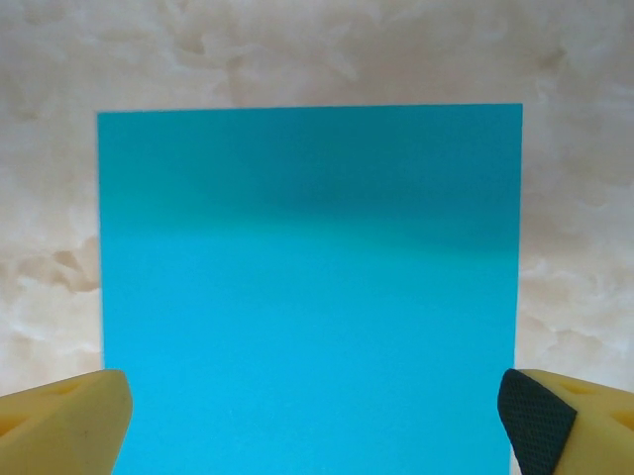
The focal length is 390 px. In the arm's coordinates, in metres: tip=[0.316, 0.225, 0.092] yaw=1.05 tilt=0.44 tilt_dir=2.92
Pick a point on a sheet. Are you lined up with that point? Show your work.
Sheet: at (307, 287)
Going straight down, the gripper lands at: (343, 315)
Offset right in the image ≈ -0.016 m
Offset up in the image ≈ 0.012 m
Image right, in the arm's axes = (cos(yaw), sin(yaw)) = (cos(1.05), sin(1.05)) = (0.498, 0.867)
Image up, in the arm's axes = (-sin(yaw), cos(yaw)) = (-0.867, 0.498)
Move = offset right × image right + offset up × image up = -0.016 × (0.498, 0.867) + 0.012 × (-0.867, 0.498) = (-0.018, -0.008) m
New position = tip + move = (0.316, 0.225) + (-0.018, -0.008) = (0.298, 0.217) m
Length of the move = √((-0.018)² + (-0.008)²) = 0.01970 m
Lined up (within 0.02 m)? 0.01970 < 0.02, so yes
